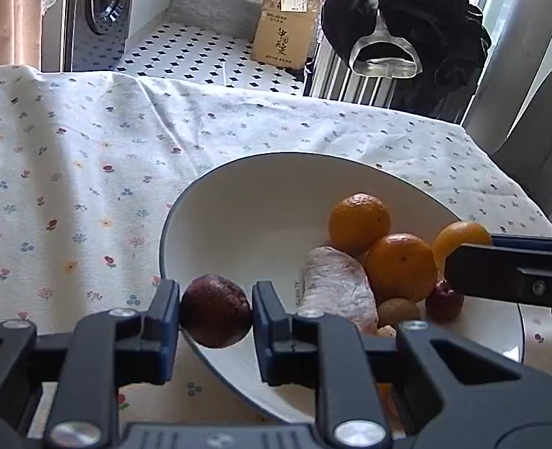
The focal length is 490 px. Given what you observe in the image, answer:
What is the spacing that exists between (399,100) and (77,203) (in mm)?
1093

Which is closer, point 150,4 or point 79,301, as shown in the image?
point 79,301

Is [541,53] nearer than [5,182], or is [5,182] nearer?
[5,182]

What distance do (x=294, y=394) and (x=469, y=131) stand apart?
4.282ft

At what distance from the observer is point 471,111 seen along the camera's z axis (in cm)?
131.1

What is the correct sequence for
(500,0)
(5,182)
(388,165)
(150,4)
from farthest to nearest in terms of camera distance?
(150,4) → (500,0) → (388,165) → (5,182)

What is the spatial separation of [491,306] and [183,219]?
19.0cm

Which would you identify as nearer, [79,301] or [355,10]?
[79,301]

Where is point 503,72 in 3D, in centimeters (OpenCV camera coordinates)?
(64.5, -40.3, 119.6)

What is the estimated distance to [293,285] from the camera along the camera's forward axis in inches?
10.95

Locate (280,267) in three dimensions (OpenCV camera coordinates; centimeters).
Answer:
(0.3, 2.5, 28.4)

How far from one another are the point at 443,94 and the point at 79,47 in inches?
48.81

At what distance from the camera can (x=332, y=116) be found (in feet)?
1.56

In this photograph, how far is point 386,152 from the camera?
1.459 ft

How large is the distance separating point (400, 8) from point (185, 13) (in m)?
1.87

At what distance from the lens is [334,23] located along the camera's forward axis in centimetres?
113.4

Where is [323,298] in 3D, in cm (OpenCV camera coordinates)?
(2.6, 4.0, 25.6)

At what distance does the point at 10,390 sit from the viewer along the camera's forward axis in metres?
0.07

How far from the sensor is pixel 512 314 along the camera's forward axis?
0.26 metres

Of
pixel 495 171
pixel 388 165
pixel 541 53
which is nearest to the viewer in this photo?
pixel 388 165

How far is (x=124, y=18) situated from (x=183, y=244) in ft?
6.44

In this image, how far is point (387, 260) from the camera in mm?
269

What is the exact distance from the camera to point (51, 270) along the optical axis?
0.24 meters
